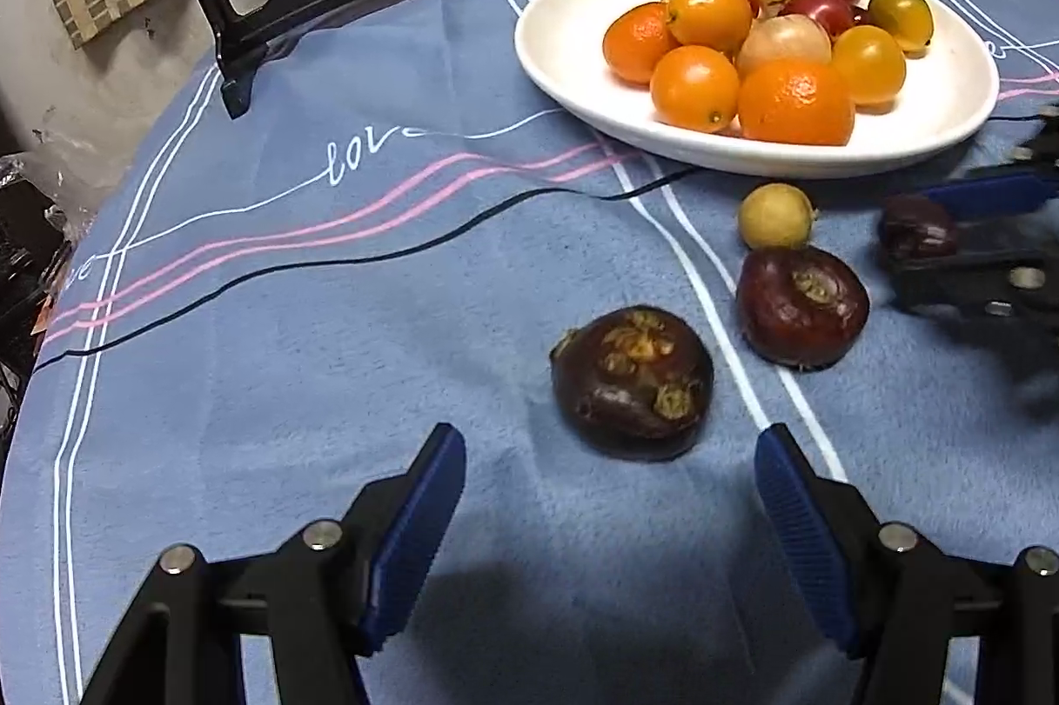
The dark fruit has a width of four centimetres.
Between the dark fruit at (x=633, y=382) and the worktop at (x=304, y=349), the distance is thirteen centimetres.
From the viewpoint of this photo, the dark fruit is fourteen centimetres away.
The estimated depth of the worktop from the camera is eighteen centimetres.
